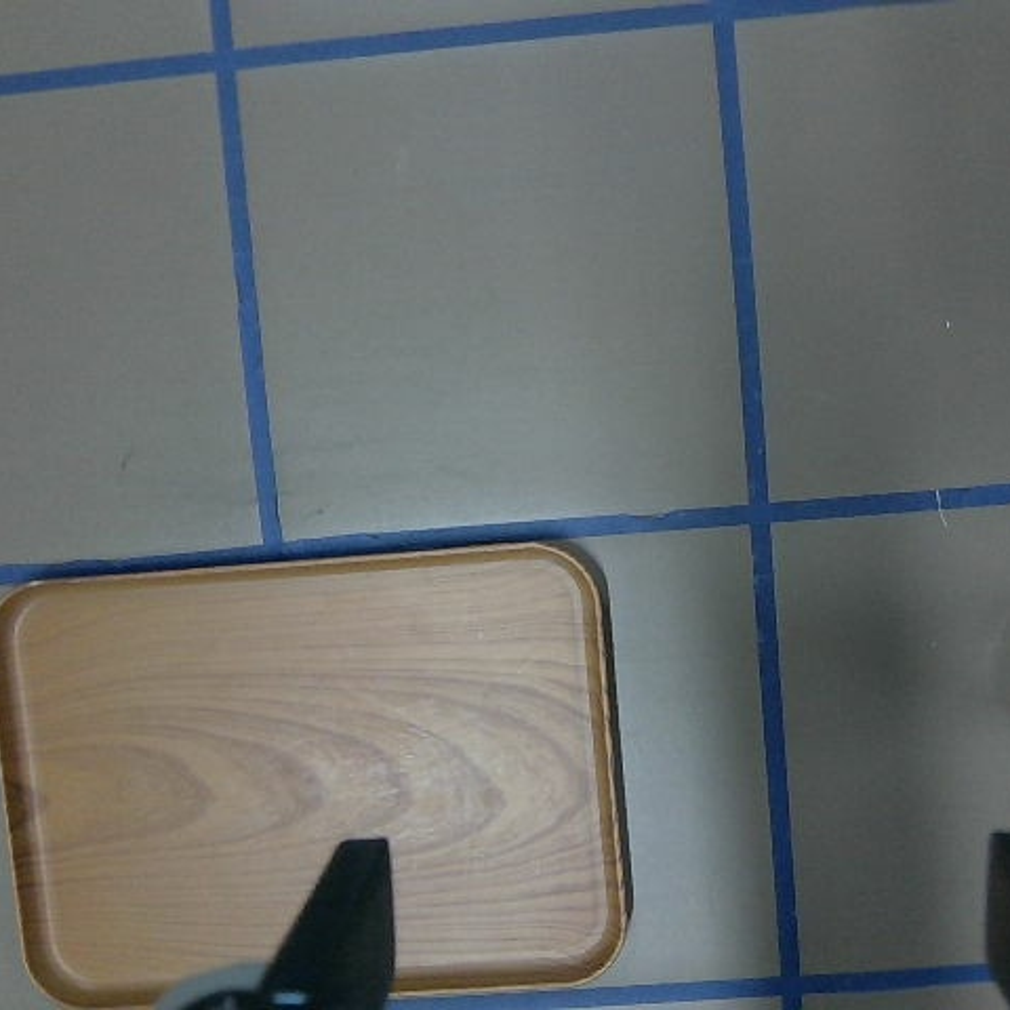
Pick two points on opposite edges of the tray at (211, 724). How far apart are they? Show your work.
True span ≈ 31.4 cm
Opposite edges: (7, 805), (616, 759)
Span in the image = sqrt((616 - 7)^2 + (805 - 759)^2) = 611 px
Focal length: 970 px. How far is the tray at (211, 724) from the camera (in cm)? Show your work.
Depth = focal length * true span / span in the image = 970 * 31.4 / 611 = 49.8 cm
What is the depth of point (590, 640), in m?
0.485
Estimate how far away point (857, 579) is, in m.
0.481
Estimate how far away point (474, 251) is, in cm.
47.8
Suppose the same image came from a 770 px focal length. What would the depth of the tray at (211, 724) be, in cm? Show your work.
Depth = focal length * true span / span in the image = 770 * 31.4 / 611 = 39.6 cm
